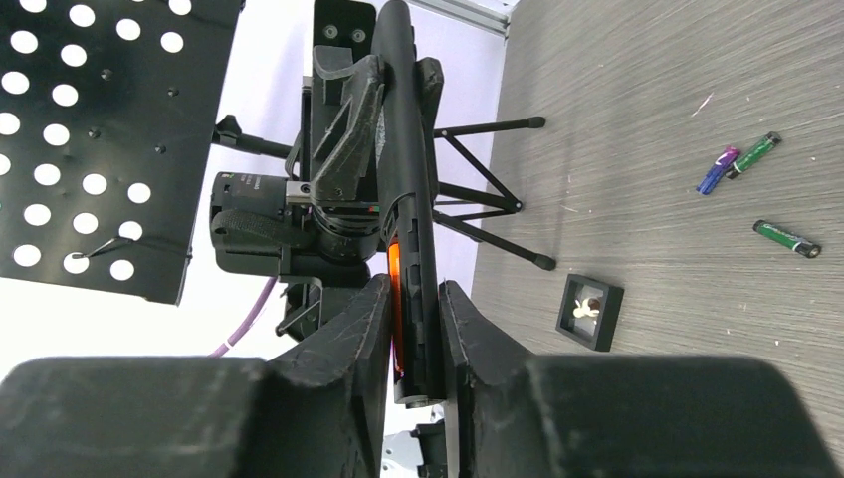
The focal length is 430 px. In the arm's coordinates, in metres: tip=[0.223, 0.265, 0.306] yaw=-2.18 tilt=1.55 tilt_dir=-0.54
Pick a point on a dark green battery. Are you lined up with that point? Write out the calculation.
Dark green battery: at (771, 231)
Where the gripper would land, going straight down: right of the image
Offset right in the image ~ -0.022 m
Offset up in the image ~ 0.112 m
Image right, in the arm's axes = (cos(yaw), sin(yaw)) = (cos(-2.18), sin(-2.18)) = (-0.572, -0.820)
Image up, in the arm's axes = (-sin(yaw), cos(yaw)) = (0.820, -0.572)
Move = offset right * image right + offset up * image up = -0.022 * (-0.572, -0.820) + 0.112 * (0.820, -0.572) = (0.104, -0.046) m
Target = tip + move = (0.223, 0.265) + (0.104, -0.046) = (0.327, 0.219) m
Length of the move = sqrt(0.104**2 + (-0.046)**2) = 0.114 m
Lined up (within 0.02 m)? 0.114 >= 0.02, so no
